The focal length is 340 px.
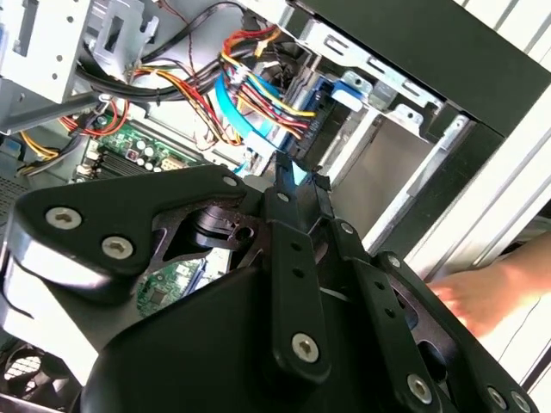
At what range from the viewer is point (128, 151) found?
344 mm

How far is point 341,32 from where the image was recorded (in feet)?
0.55

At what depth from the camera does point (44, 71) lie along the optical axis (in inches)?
7.06

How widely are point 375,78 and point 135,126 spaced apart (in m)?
0.25

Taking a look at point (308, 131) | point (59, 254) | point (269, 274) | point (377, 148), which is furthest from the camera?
point (377, 148)

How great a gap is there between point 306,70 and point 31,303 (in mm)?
235

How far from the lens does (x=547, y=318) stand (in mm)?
507

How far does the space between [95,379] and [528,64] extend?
21.8cm

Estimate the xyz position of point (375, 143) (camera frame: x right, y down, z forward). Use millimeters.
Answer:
(99, -60, 332)

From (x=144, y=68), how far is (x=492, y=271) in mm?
453

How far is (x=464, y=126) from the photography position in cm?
18.7

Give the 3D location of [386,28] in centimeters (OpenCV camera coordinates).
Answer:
(5.4, -8.5, 16.3)

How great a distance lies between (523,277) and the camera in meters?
0.41

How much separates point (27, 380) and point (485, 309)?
1.634 ft

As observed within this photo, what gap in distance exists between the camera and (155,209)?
0.08 m

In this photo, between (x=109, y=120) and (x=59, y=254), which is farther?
(x=109, y=120)

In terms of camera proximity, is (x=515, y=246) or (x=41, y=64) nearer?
(x=41, y=64)

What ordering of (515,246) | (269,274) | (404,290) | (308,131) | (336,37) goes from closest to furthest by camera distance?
(269,274) < (404,290) < (336,37) < (308,131) < (515,246)

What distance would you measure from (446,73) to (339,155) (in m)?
0.07

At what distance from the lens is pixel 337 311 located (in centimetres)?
8.8

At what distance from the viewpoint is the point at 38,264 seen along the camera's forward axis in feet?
0.21

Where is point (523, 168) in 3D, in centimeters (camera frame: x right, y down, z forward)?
(28.2, -4.1, 38.0)

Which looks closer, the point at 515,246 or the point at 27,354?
the point at 27,354
